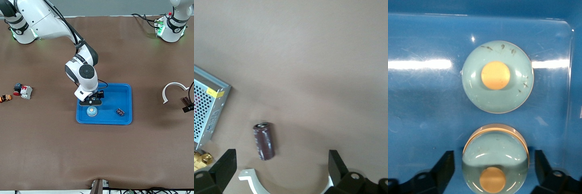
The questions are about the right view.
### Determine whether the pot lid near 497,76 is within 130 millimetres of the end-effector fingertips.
yes

